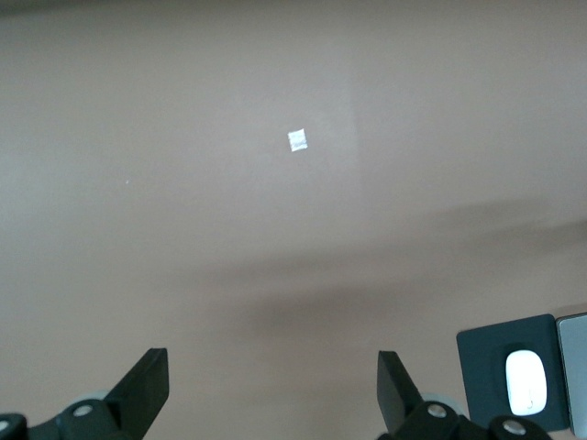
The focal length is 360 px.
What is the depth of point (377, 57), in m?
0.541
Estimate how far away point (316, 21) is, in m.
0.536
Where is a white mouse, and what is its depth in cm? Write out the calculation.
Position in the image: (526, 382)
Edges: (506, 385), (546, 380)
Span in pixels = √((546 − 506)² + (385 − 380)²) = 40 px
True span ≈ 6.2 cm
Depth = focal length × true span ÷ span in pixels = 360 × 6.2 ÷ 40 = 55.8 cm
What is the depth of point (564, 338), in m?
0.573
